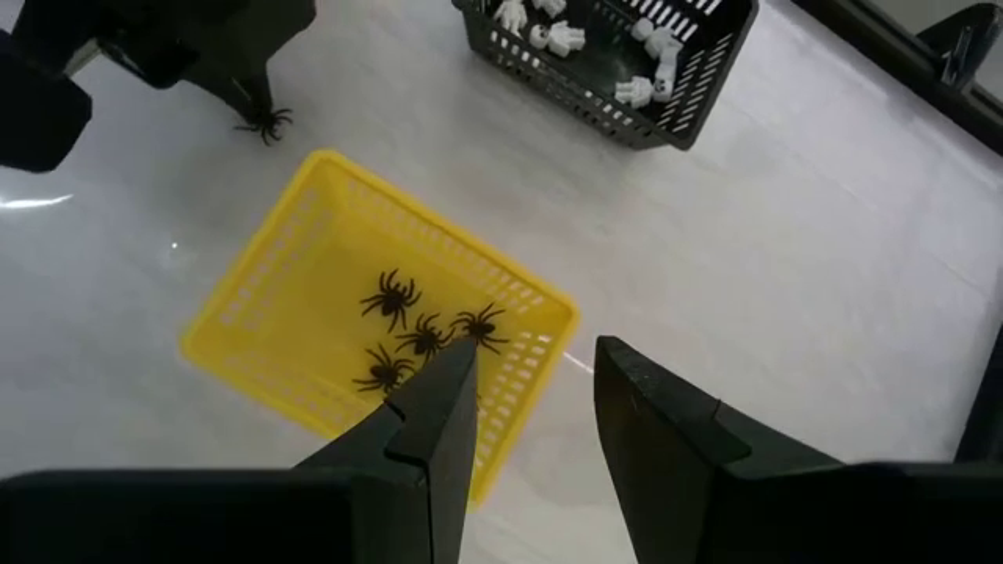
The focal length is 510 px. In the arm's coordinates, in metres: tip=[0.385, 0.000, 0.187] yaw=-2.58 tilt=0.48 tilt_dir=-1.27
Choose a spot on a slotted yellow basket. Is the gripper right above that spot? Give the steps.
Slotted yellow basket: pixel (282, 339)
Where the gripper would land: (473, 346)
Gap right in the picture ~ -0.105 m
Gap up in the picture ~ 0.004 m
Picture right, in the arm's axes = (cos(yaw), sin(yaw)) = (cos(-2.58), sin(-2.58)) = (-0.846, -0.533)
Picture up, in the arm's axes = (-sin(yaw), cos(yaw)) = (0.533, -0.846)
Move = gap right * picture right + gap up * picture up = -0.105 * (-0.846, -0.533) + 0.004 * (0.533, -0.846) = (0.091, 0.053) m
Goal = tip + move = (0.385, 0.000) + (0.091, 0.053) = (0.476, 0.053) m
Length of the move = sqrt(0.091**2 + 0.053**2) = 0.105 m
Lined up (within 0.02 m)? 0.105 >= 0.02, so no
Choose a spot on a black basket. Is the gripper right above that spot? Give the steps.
Black basket: pixel (688, 86)
Where the gripper would land: (473, 346)
Gap right in the picture ~ 0.134 m
Gap up in the picture ~ 0.162 m
Picture right, in the arm's axes = (cos(yaw), sin(yaw)) = (cos(-2.58), sin(-2.58)) = (-0.846, -0.533)
Picture up, in the arm's axes = (-sin(yaw), cos(yaw)) = (0.533, -0.846)
Move = gap right * picture right + gap up * picture up = 0.134 * (-0.846, -0.533) + 0.162 * (0.533, -0.846) = (-0.027, -0.208) m
Goal = tip + move = (0.385, 0.000) + (-0.027, -0.208) = (0.358, -0.208) m
Length of the move = sqrt((-0.027)**2 + (-0.208)**2) = 0.210 m
Lined up (within 0.02 m)? 0.210 >= 0.02, so no
